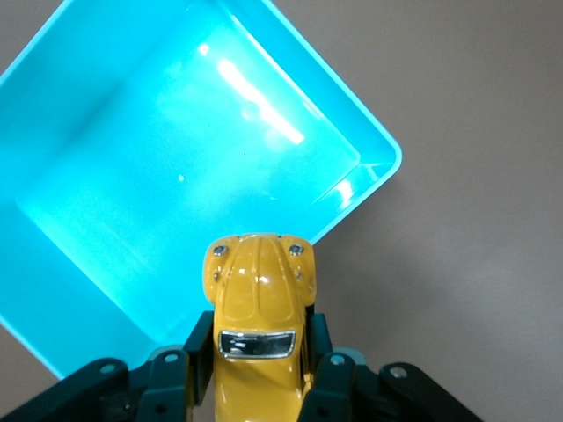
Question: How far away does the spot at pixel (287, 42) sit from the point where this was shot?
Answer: The depth is 10.6 inches.

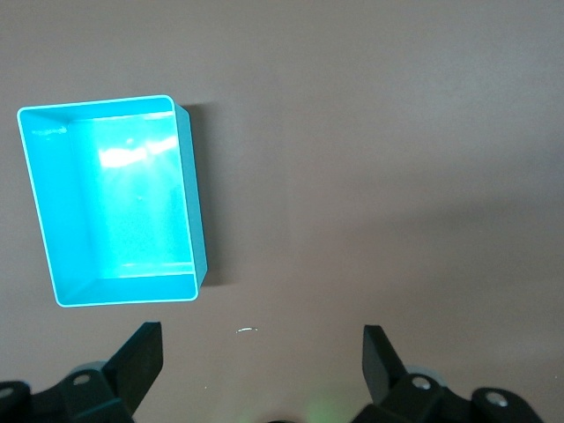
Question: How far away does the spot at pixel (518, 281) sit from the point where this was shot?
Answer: The depth is 25.1 inches.

